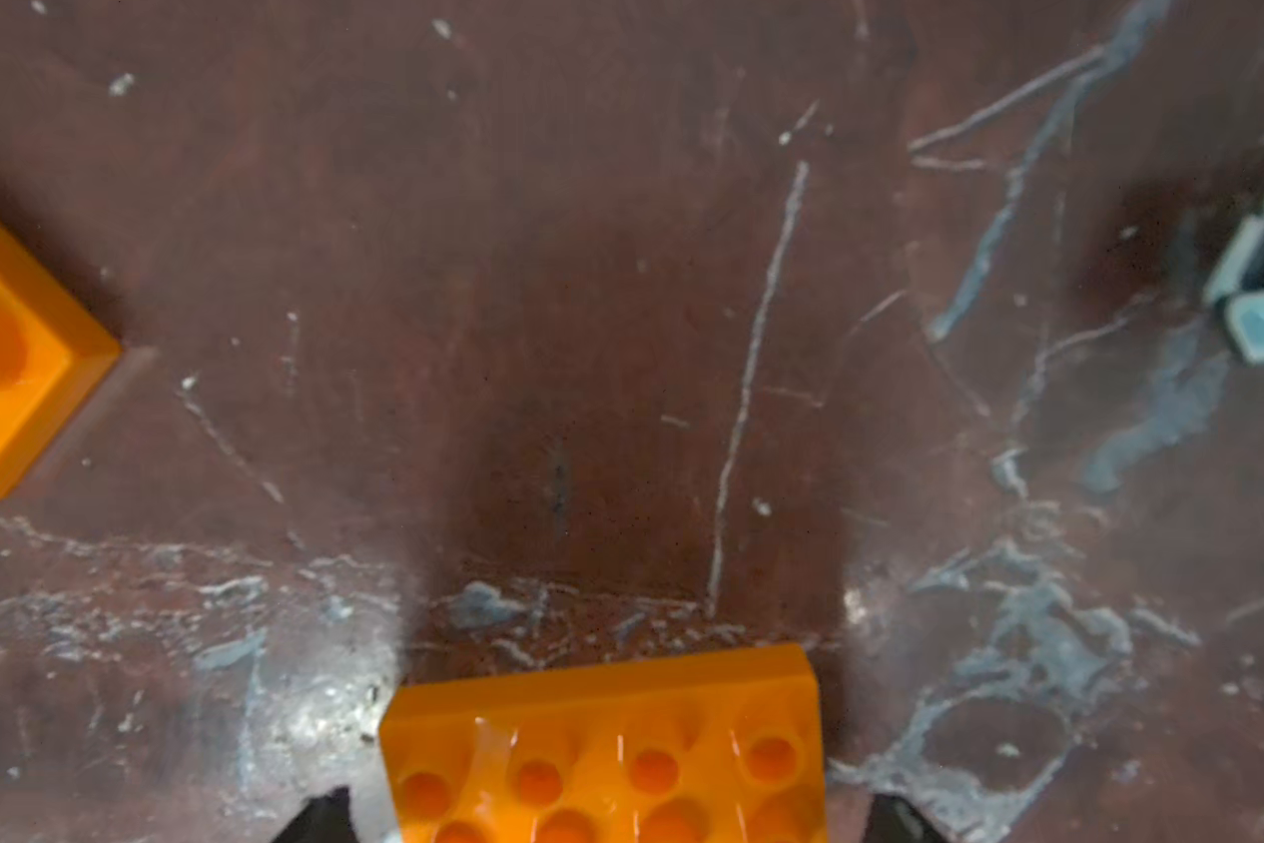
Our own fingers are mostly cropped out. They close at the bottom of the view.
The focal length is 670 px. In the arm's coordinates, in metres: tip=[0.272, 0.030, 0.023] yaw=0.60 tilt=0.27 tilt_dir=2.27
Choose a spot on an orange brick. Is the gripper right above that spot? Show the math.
Orange brick: at (615, 778)
Going straight down, the gripper lands at: (607, 829)
Gap right in the picture ≈ 0.001 m
Gap up in the picture ≈ 0.008 m
Picture right, in the arm's axes = (cos(yaw), sin(yaw)) = (cos(0.60), sin(0.60)) = (0.825, 0.565)
Picture up, in the arm's axes = (-sin(yaw), cos(yaw)) = (-0.565, 0.825)
Move = gap right * picture right + gap up * picture up = 0.001 * (0.825, 0.565) + 0.008 * (-0.565, 0.825) = (-0.004, 0.007) m
New position = tip + move = (0.272, 0.030) + (-0.004, 0.007) = (0.268, 0.037) m
Distance to move = sqrt((-0.004)^2 + 0.007^2) = 0.008 m
Lined up (within 0.02 m)? 0.008 < 0.02, so yes
